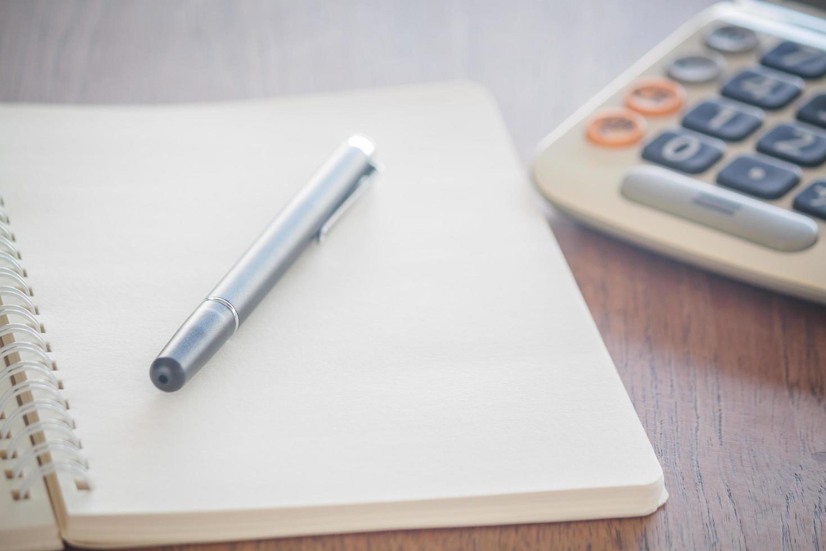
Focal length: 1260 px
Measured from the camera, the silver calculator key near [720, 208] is 32 centimetres away.
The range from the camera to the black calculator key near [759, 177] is 32 centimetres.
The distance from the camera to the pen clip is 33 centimetres.
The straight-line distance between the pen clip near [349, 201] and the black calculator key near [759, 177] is 11 centimetres.
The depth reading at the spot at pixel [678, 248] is 32 centimetres.
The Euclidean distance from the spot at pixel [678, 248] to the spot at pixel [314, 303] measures 9 centimetres.
